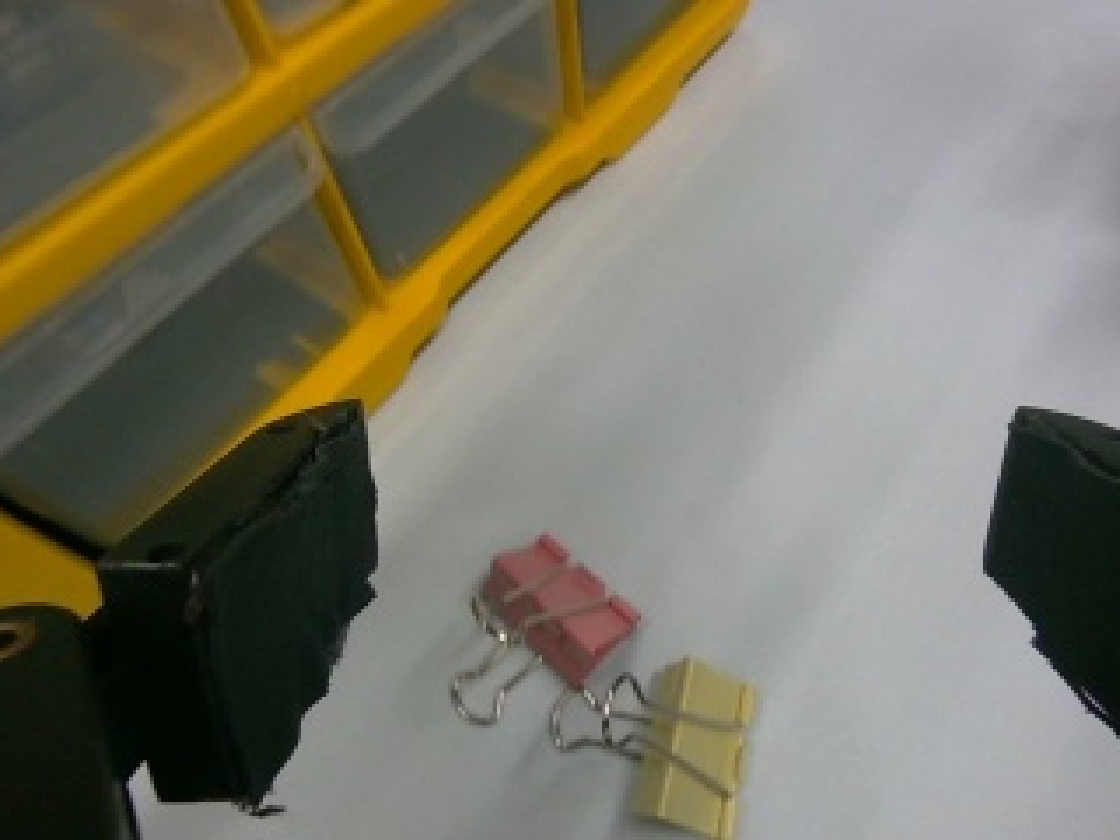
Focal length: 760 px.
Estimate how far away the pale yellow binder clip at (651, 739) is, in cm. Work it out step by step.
Real size ≈ 5.6 cm
Endpoints: (550, 722), (743, 755)
Size in pixels = √((743 − 550)² + (755 − 722)²) = 196 px
Distance = focal length × real size / size in pixels = 760 × 5.6 / 196 = 21.7 cm
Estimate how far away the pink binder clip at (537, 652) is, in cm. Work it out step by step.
Real size ≈ 3.9 cm
Endpoints: (481, 596), (570, 685)
Size in pixels = √((570 − 481)² + (685 − 596)²) = 126 px
Distance = focal length × real size / size in pixels = 760 × 3.9 / 126 = 23.5 cm
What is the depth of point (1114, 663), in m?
0.08
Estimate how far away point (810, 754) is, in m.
0.22
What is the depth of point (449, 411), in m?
0.28
